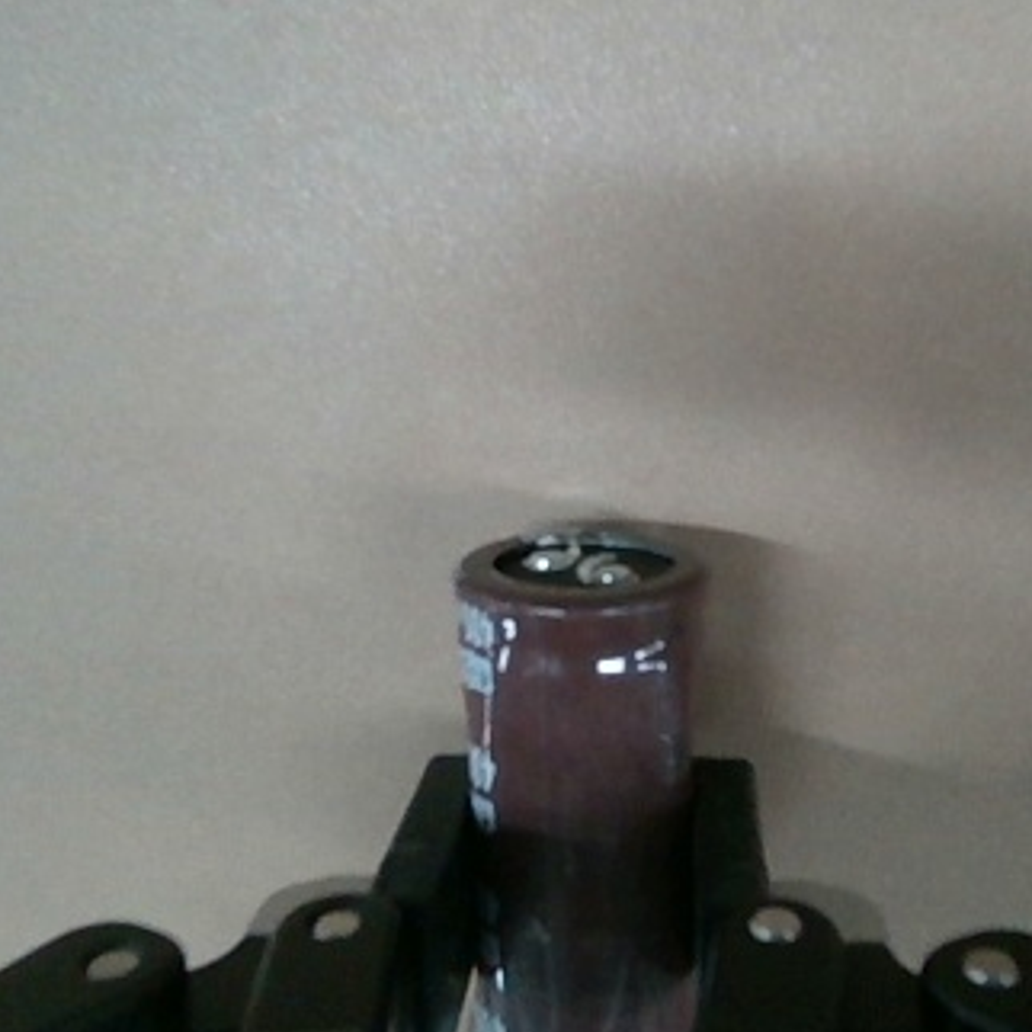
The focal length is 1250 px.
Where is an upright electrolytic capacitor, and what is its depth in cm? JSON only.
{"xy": [578, 806], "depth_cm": 14.0}
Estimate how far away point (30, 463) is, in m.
0.18
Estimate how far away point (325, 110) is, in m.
0.17
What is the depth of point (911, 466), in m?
0.16
